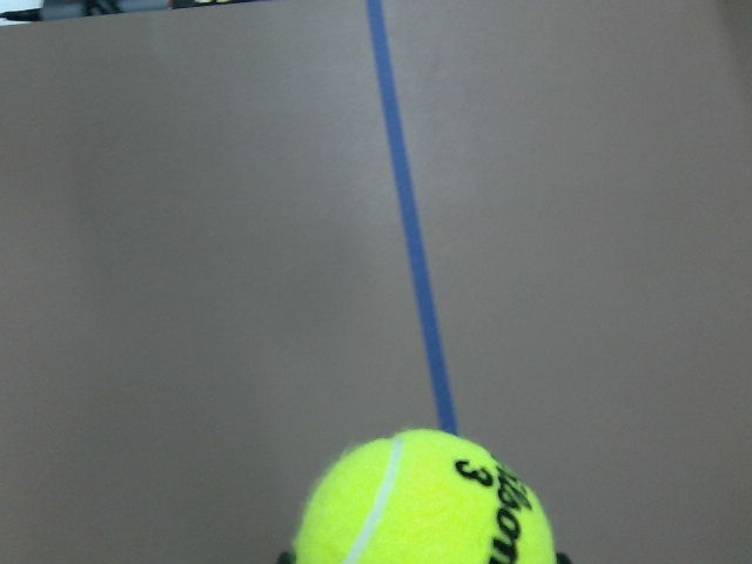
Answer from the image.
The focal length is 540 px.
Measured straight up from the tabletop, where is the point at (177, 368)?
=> Approximately 0.0 cm
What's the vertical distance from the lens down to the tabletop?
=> Approximately 32.3 cm
